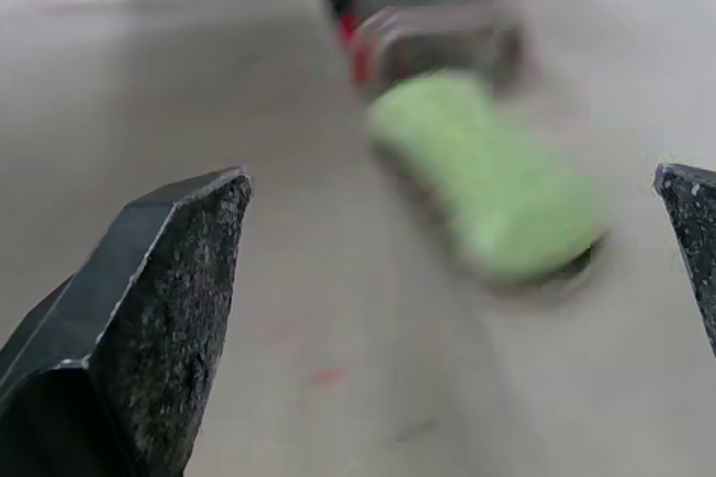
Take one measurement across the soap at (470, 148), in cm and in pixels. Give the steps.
True span: about 8.7 cm
Edge pixels: (416, 77), (563, 270)
Apparent span = sqrt((563 - 416)^2 + (270 - 77)^2) = 243 px
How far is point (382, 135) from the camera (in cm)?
22.2
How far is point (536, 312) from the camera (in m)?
0.181
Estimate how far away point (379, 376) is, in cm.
16.0
